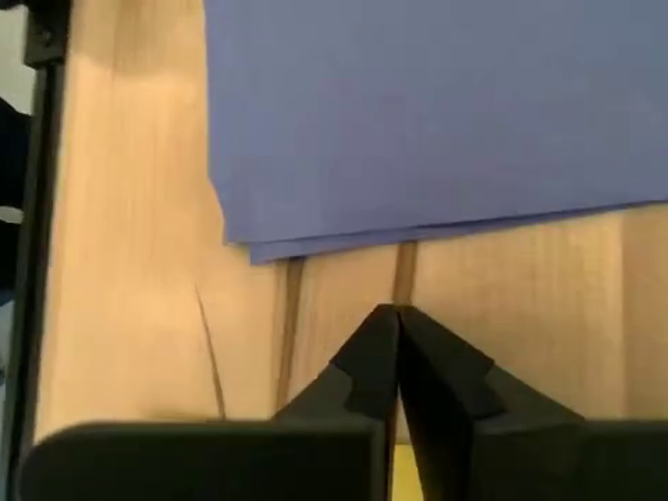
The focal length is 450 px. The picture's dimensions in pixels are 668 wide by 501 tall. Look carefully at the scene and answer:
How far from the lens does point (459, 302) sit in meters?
0.111

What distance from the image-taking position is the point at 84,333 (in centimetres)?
16.6

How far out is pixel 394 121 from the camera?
12.1 cm

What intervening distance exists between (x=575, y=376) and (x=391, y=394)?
58 millimetres

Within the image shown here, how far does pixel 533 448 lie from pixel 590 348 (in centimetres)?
6.6

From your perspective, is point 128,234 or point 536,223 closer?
point 536,223

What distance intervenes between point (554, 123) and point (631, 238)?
32 millimetres

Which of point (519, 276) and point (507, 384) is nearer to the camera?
point (507, 384)

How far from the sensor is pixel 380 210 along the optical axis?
0.394 feet

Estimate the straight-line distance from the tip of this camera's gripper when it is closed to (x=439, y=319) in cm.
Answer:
1.1

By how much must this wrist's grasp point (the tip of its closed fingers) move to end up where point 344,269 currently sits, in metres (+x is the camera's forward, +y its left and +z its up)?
(0.017, 0.014, 0.014)

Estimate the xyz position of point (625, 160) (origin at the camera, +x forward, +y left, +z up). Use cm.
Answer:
(9.7, -6.5, 2.0)

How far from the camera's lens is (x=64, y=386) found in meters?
0.169

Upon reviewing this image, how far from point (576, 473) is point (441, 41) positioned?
0.358ft

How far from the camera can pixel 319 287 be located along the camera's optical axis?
0.418 feet

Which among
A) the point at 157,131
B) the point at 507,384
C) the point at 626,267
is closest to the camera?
the point at 507,384

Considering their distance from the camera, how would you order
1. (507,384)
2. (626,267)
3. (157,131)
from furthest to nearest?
(157,131) > (626,267) > (507,384)

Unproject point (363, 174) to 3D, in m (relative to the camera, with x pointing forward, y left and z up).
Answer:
(0.123, -0.008, 0.021)

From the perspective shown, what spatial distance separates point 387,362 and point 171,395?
0.098 meters

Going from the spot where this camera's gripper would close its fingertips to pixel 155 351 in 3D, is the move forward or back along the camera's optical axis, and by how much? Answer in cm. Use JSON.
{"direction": "forward", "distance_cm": 4.2}

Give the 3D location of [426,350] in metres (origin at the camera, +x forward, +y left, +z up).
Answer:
(0.079, -0.016, -0.018)

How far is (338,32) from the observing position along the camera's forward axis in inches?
5.12

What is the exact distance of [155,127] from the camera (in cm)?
15.9

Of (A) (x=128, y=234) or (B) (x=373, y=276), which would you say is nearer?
(B) (x=373, y=276)

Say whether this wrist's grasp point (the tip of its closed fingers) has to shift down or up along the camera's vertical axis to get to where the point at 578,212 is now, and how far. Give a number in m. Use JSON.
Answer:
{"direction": "up", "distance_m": 0.028}

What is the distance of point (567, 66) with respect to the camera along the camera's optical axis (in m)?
0.103
